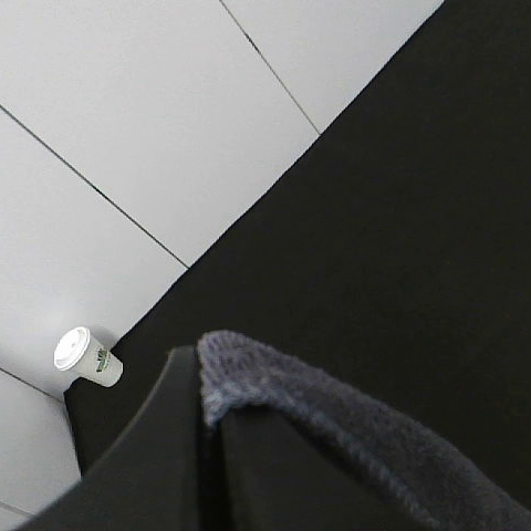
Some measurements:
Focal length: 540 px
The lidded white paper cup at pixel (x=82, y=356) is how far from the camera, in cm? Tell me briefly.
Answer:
Measured from the camera, the lidded white paper cup at pixel (x=82, y=356) is 104.5 centimetres away.
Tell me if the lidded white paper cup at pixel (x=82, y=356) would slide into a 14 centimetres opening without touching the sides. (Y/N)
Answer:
Y
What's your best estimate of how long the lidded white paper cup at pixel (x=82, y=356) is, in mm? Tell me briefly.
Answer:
In real life, the lidded white paper cup at pixel (x=82, y=356) is about 142 millimetres long.
